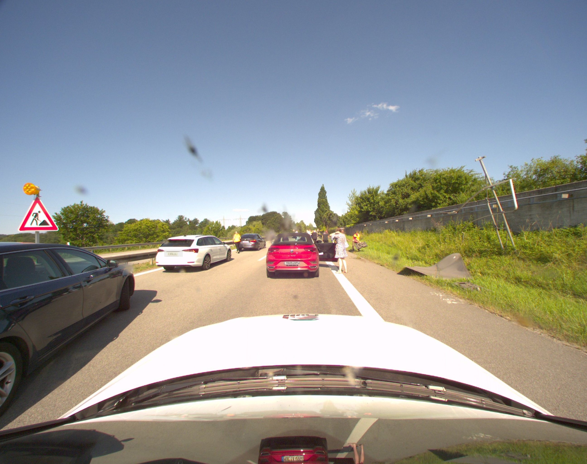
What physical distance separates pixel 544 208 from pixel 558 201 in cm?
46

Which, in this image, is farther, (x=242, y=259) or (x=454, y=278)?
(x=242, y=259)

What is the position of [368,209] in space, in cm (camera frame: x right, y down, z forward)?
(960, -277, 2974)

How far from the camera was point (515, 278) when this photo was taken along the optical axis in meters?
6.43

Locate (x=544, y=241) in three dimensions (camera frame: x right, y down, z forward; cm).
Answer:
(779, 34, 693)

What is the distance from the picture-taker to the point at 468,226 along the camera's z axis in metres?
11.0

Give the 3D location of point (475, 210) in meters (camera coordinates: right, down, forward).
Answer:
(8.59, -0.97, 10.63)

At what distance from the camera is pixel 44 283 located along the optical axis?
2.44 meters

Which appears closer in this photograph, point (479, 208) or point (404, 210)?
point (479, 208)

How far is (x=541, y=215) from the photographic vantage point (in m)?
7.96

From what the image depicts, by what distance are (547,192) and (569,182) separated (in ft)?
4.59

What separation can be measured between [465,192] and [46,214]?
21.6 meters

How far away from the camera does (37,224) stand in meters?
6.69

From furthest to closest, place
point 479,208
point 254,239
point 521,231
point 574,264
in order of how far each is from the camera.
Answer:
1. point 254,239
2. point 479,208
3. point 521,231
4. point 574,264

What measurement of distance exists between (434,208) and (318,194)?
1986 inches

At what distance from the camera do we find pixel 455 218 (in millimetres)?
12410

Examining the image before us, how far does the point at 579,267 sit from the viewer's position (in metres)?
5.58

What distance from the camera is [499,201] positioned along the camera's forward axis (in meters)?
9.27

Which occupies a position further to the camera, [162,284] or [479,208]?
[479,208]

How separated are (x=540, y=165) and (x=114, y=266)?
546 inches

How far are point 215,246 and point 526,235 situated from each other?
12006mm

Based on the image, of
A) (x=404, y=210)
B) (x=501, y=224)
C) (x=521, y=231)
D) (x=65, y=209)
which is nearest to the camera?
(x=521, y=231)

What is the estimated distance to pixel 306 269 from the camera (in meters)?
6.89
